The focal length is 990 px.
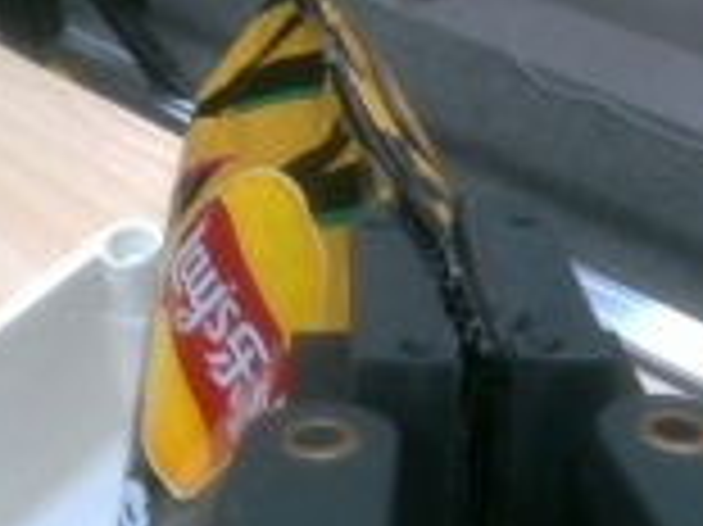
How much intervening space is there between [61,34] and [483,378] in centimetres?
164.0

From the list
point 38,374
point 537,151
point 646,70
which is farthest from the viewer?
point 646,70

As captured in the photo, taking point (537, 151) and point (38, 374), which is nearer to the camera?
point (38, 374)

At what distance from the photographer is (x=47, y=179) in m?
0.45

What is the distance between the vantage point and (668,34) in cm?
174.0

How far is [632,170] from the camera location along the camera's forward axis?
1.48 meters

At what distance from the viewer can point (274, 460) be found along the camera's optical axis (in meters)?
0.07

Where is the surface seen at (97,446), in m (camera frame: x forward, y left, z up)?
(0.337, 0.086, -0.062)

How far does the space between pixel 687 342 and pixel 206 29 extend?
97.5cm

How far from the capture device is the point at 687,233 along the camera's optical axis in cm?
138.9

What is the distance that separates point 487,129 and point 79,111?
1120mm

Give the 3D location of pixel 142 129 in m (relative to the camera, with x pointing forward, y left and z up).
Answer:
(0.475, 0.101, 0.065)

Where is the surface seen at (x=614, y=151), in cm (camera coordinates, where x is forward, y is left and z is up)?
(151.0, -40.5, 17.2)

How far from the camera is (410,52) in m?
1.68

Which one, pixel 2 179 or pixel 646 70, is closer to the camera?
pixel 2 179

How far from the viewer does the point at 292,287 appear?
144 mm

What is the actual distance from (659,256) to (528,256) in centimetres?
132.7

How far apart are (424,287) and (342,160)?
0.05 metres

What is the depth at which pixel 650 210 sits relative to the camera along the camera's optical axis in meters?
1.42

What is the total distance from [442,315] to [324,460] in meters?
0.02

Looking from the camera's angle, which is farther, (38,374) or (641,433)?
(38,374)

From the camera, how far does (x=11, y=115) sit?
0.48 meters

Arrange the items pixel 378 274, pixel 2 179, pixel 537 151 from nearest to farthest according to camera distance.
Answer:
pixel 378 274
pixel 2 179
pixel 537 151
